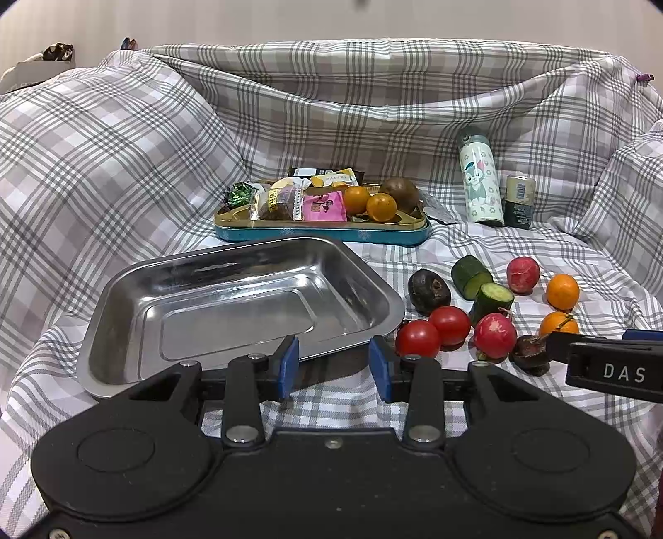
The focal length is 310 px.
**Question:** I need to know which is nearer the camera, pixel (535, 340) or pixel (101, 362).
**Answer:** pixel (101, 362)

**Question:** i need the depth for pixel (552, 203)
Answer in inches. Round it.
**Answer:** around 18 in

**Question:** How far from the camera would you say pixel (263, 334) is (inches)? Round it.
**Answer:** around 10 in

